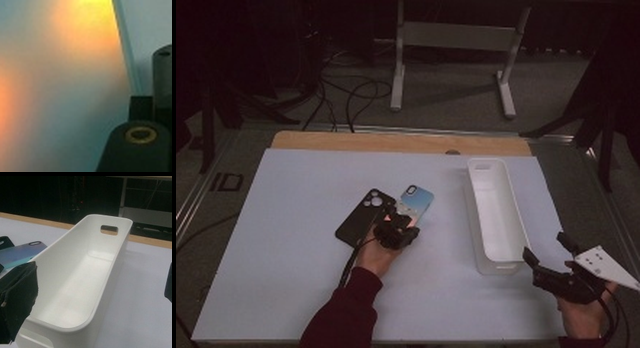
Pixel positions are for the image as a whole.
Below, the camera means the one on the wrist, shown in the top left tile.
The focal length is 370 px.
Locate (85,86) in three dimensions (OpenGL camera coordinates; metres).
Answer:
(0.000, 0.000, -0.097)

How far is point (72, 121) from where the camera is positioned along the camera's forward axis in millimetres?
94

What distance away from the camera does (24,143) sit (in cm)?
9.3

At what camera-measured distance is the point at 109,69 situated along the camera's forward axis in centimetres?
10.1

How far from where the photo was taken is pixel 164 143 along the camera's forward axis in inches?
2.52

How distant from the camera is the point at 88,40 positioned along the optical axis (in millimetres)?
114

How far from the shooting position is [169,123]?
0.07 meters

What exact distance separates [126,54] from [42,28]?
0.03 m

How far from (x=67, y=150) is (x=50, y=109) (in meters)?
0.01

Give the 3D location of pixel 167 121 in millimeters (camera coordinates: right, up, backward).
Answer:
(16, -7, -73)

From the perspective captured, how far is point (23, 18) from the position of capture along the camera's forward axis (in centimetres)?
11.7

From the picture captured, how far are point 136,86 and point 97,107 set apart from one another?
0.01 meters

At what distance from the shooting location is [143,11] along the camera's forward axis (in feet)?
0.39

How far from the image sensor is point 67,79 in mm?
101

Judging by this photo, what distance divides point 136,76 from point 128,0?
0.03m

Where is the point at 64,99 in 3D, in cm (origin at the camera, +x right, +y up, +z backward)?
(-0.5, -0.3, -9.6)
